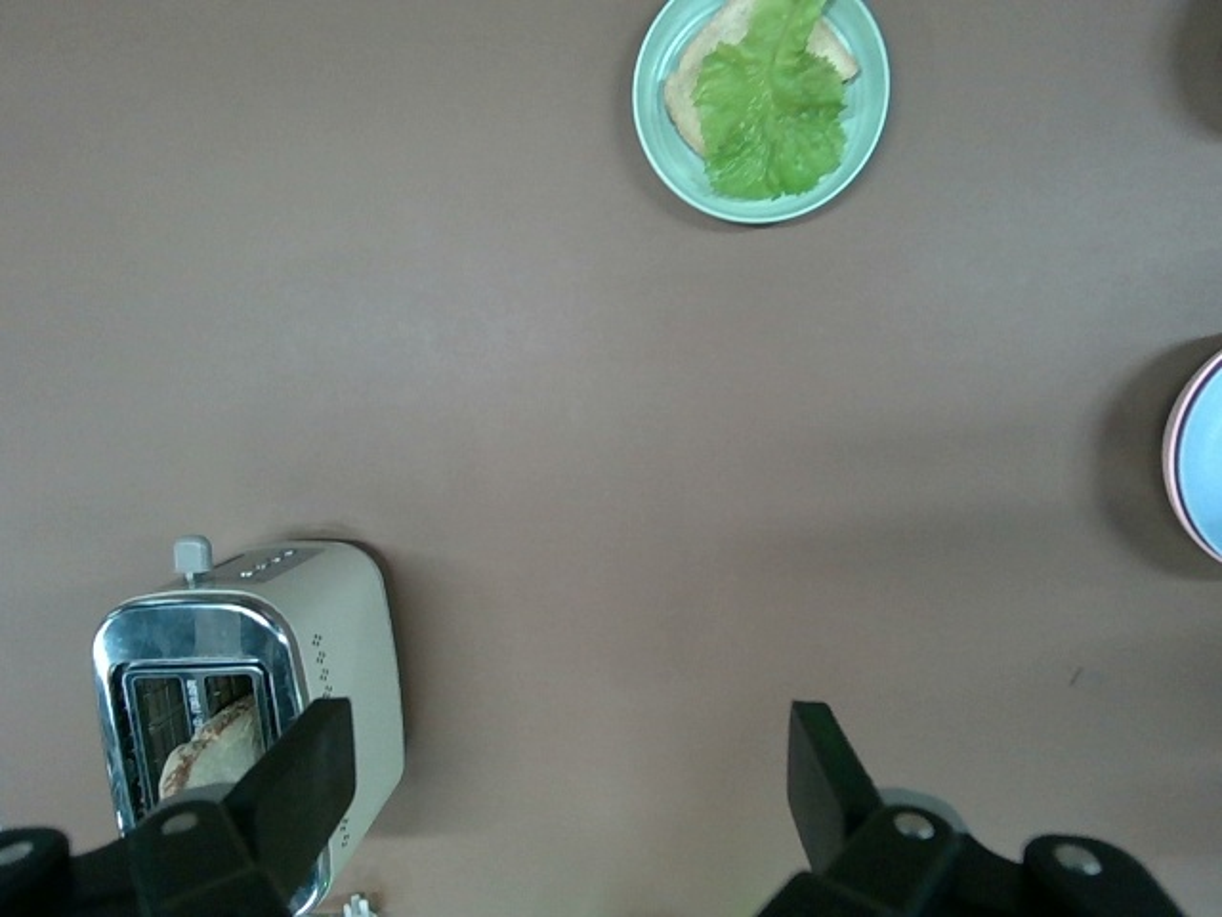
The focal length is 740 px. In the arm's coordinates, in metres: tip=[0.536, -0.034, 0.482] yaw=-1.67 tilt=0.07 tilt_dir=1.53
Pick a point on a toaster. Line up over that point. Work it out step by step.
Toaster: at (249, 667)
Spot straight below the gripper: (645, 487)
Error right in the picture ≈ -0.264 m
Error up in the picture ≈ -0.099 m
Picture right, in the arm's axes = (cos(yaw), sin(yaw)) = (cos(-1.67), sin(-1.67)) = (-0.099, -0.995)
Picture up, in the arm's axes = (-sin(yaw), cos(yaw)) = (0.995, -0.099)
Move = error right · picture right + error up · picture up = -0.264 · (-0.099, -0.995) + (-0.099) · (0.995, -0.099) = (-0.072, 0.272) m
Target = tip + move = (0.536, -0.034) + (-0.072, 0.272) = (0.464, 0.238) m
Length of the move = √((-0.072)² + 0.272²) = 0.281 m
Already lined up (within 0.02 m)? 0.281 ≥ 0.02, so no
